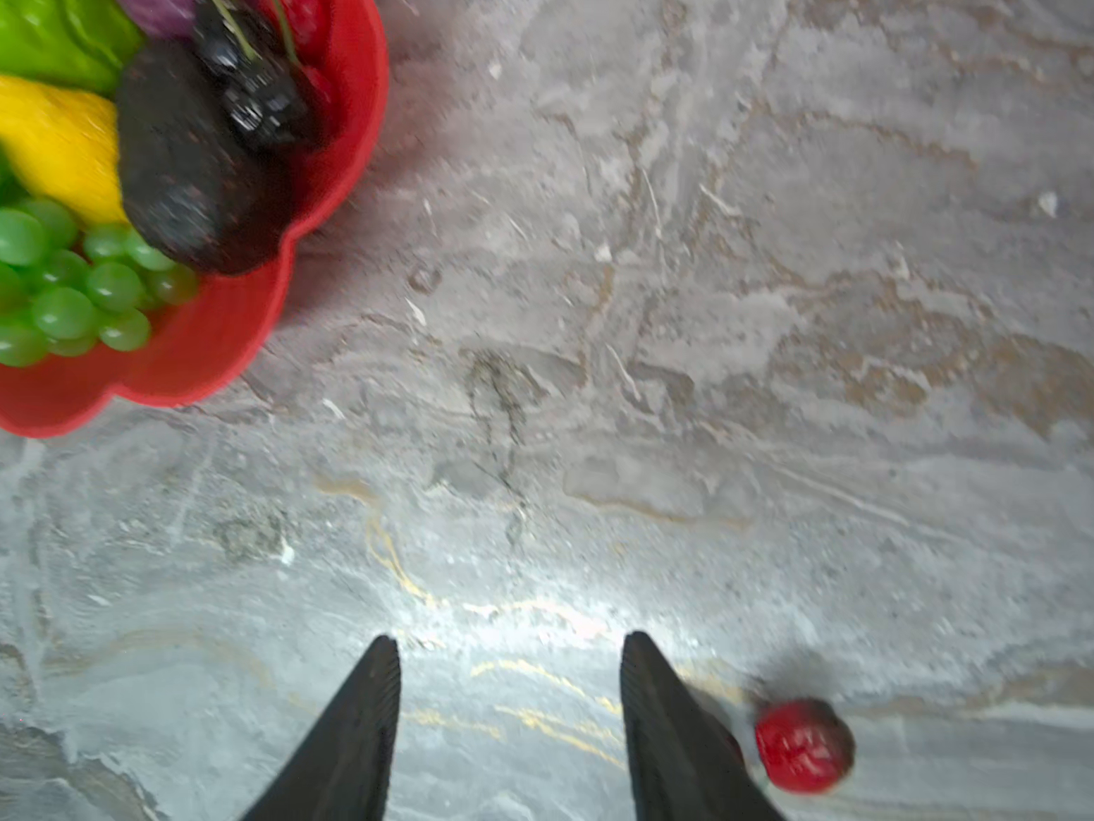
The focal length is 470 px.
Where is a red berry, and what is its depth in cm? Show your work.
Location: (803, 740)
Opposite edges: (761, 759), (852, 733)
Span in pixels = √((852 − 761)² + (759 − 733)²) = 95 px
True span ≈ 2.8 cm
Depth = focal length × true span ÷ span in pixels = 470 × 2.8 ÷ 95 = 13.9 cm
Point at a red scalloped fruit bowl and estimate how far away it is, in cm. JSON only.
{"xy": [47, 399], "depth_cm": 18.8}
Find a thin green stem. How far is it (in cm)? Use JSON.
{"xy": [287, 34], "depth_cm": 18.3}
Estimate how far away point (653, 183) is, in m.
0.181
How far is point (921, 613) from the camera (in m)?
0.159
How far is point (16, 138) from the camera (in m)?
0.176
